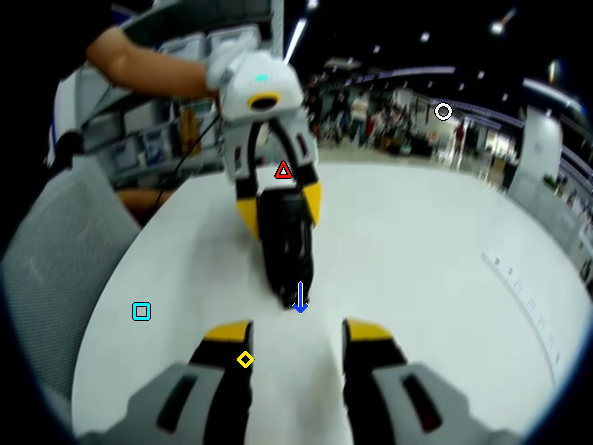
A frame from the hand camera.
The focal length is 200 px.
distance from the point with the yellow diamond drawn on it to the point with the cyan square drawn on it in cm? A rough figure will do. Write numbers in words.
seventeen centimetres
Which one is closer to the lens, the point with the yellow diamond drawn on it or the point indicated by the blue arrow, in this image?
the point with the yellow diamond drawn on it
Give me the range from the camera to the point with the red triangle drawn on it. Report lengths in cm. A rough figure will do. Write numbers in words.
fifty-one centimetres
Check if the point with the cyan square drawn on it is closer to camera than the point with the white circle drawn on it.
yes
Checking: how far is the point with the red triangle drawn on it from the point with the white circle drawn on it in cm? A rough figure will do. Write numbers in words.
six hundred fifty-eight centimetres
